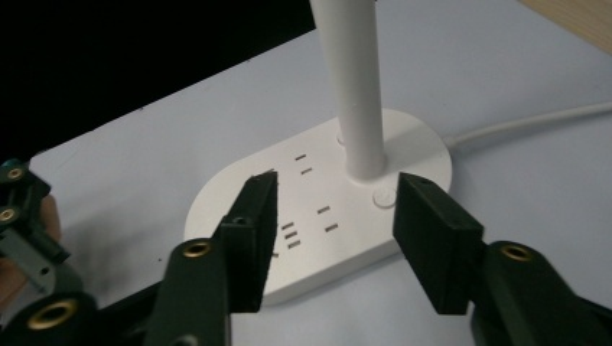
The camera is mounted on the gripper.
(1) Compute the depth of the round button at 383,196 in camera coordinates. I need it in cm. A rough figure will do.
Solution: 19 cm
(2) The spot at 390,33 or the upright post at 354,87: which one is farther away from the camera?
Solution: the spot at 390,33
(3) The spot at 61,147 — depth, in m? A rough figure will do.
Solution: 0.34 m
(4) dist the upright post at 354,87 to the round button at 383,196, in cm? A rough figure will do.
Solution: 8 cm
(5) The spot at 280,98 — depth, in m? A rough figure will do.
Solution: 0.30 m
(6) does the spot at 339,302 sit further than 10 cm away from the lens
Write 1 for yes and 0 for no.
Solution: 1
